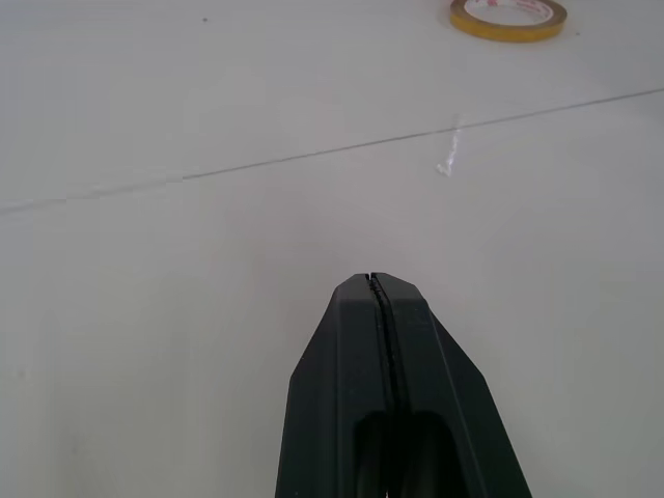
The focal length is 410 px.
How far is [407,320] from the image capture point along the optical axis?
0.232 feet

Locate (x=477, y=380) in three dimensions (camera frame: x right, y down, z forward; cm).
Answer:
(2.3, 2.0, 6.4)

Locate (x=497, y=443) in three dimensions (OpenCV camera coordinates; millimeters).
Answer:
(23, 27, 57)

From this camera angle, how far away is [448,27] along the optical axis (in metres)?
0.387

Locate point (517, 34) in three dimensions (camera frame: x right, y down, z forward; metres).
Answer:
(0.162, -0.190, 0.356)

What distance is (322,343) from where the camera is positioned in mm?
69

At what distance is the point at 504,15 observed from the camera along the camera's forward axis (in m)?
0.400

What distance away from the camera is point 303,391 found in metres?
0.062

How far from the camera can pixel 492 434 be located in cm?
5.8

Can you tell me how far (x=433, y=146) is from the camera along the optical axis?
0.259 meters

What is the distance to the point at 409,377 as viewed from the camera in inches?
2.42

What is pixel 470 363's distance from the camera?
0.067 m
